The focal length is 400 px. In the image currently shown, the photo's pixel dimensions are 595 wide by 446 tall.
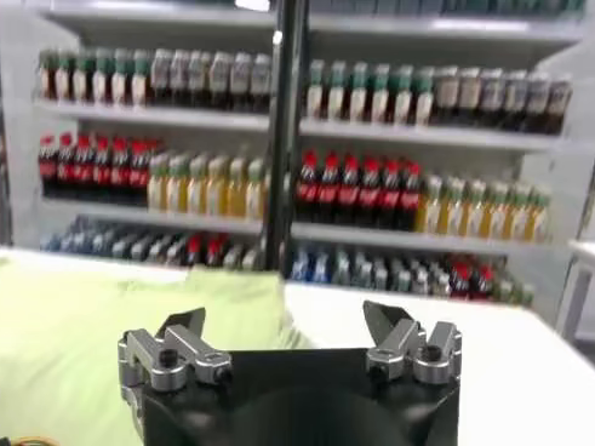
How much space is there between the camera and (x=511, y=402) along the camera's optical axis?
0.375m

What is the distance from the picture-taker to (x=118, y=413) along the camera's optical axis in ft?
1.034

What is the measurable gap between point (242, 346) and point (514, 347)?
0.993 ft

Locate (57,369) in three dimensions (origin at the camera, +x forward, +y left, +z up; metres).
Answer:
(0.351, 0.219, -0.133)

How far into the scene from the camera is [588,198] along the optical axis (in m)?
1.257

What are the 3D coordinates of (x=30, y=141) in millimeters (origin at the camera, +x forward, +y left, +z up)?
(2079, 1435, 440)

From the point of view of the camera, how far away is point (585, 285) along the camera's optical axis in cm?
121.5

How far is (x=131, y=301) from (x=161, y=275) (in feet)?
0.241

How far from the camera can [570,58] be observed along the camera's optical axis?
1337mm

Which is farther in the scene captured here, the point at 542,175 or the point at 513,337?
the point at 542,175

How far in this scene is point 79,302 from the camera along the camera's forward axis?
451mm

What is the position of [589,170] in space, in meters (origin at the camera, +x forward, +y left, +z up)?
(1.288, -0.905, 0.163)

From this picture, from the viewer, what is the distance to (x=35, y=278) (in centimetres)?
49.0

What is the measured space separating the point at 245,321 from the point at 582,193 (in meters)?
1.300

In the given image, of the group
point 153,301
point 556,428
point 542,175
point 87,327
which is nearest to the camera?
point 556,428

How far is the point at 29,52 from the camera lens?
6.381 feet

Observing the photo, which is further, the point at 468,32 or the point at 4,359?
the point at 468,32

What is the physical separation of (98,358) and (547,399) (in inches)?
16.75

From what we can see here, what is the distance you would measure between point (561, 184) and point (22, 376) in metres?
1.516

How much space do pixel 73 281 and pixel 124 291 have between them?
2.81 inches

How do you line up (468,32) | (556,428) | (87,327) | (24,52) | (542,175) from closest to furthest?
(556,428)
(87,327)
(468,32)
(542,175)
(24,52)

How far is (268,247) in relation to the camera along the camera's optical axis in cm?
105.7
